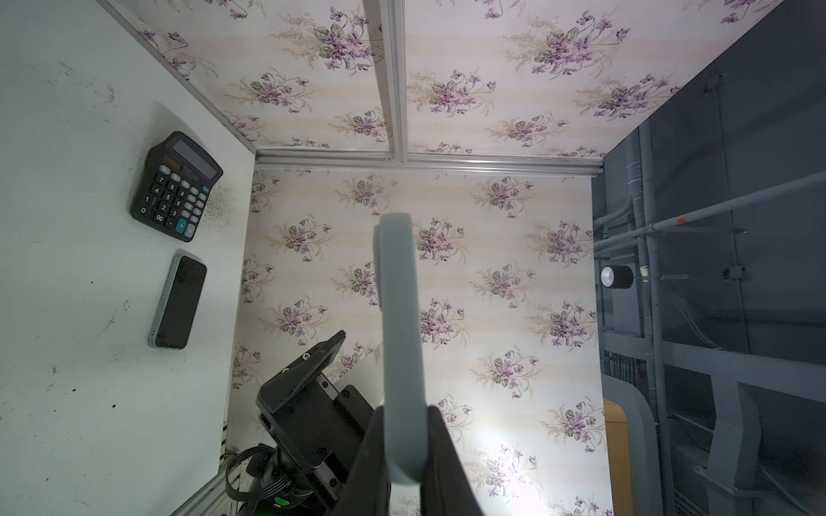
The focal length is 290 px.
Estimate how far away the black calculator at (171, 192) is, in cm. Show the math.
Physical span ≈ 14.6 cm
Opposite edges: (155, 228), (195, 142)
Apparent span = sqrt((195 - 155)^2 + (228 - 142)^2) = 95 px
Distance = focal length * physical span / apparent span = 290 * 14.6 / 95 = 44.6 cm
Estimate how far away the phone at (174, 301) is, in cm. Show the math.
Physical span ≈ 6.3 cm
Opposite edges: (161, 298), (196, 308)
Apparent span = sqrt((196 - 161)^2 + (308 - 298)^2) = 36 px
Distance = focal length * physical span / apparent span = 290 * 6.3 / 36 = 50.8 cm
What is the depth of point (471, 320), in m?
0.790
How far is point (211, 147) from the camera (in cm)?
59.0
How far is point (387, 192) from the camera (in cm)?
82.8
